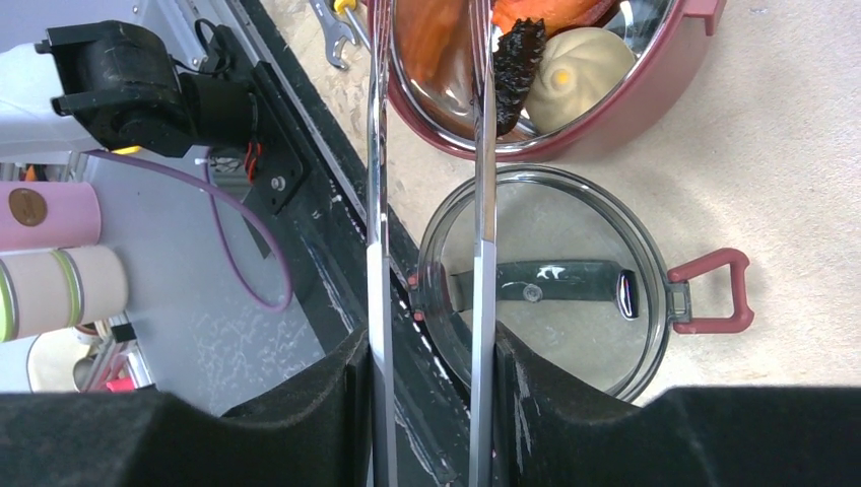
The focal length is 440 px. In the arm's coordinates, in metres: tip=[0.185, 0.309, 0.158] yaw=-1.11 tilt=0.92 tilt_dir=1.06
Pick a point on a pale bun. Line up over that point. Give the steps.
Pale bun: pixel (574, 61)
Going straight down, the gripper lands at: (574, 276)
Gap right in the image ~ 0.009 m
Gap up in the image ~ 0.112 m
Image right, in the arm's axes = (cos(yaw), sin(yaw)) = (cos(-1.11), sin(-1.11)) = (0.445, -0.896)
Image up, in the arm's axes = (-sin(yaw), cos(yaw)) = (0.896, 0.445)
Move = gap right * image right + gap up * image up = 0.009 * (0.445, -0.896) + 0.112 * (0.896, 0.445) = (0.104, 0.042) m
New position = tip + move = (0.185, 0.309) + (0.104, 0.042) = (0.289, 0.351) m
Length of the move = sqrt(0.104**2 + 0.042**2) = 0.112 m
Lined up to begin with (within 0.02 m)? 0.112 >= 0.02, so no
